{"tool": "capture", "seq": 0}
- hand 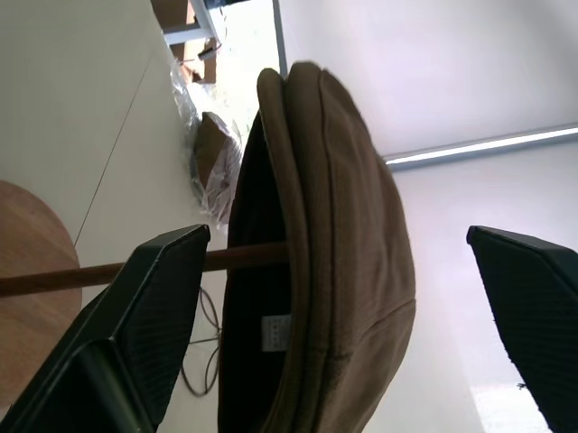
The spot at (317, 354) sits 85 mm from the camera.
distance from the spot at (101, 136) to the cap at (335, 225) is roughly 434 mm
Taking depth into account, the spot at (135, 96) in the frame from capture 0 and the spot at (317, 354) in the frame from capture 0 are 562 mm apart.
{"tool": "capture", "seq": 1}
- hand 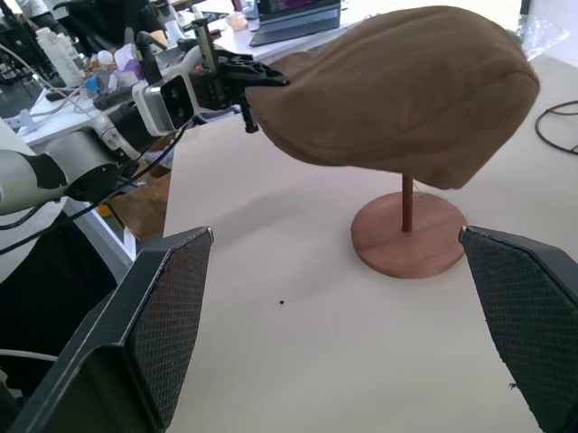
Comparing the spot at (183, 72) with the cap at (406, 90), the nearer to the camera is the cap at (406, 90).
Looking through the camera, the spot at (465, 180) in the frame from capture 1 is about 316 mm away.
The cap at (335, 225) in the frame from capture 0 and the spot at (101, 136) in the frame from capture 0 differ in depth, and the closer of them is the cap at (335, 225) in the frame from capture 0.
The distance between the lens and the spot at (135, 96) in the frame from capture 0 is 546 mm.
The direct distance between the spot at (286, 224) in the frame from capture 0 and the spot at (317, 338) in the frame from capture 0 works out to 32 mm.
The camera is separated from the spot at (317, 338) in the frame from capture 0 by 86 mm.
